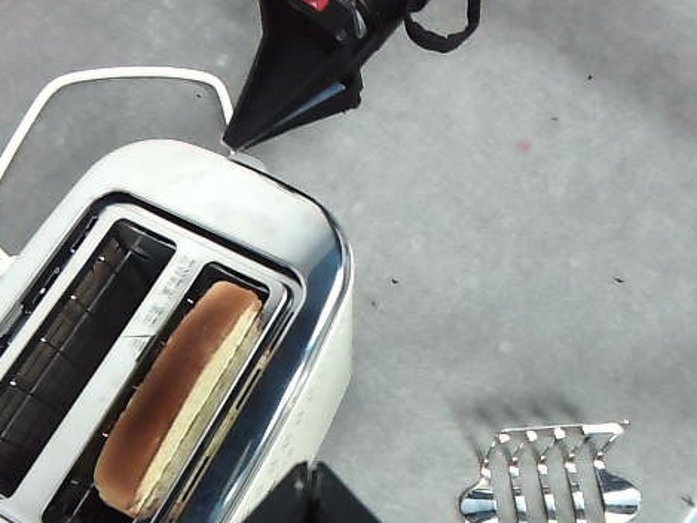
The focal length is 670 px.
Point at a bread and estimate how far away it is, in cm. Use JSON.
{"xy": [155, 436], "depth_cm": 25.9}
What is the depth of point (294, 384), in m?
0.306
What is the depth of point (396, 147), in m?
0.557
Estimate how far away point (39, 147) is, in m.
0.574
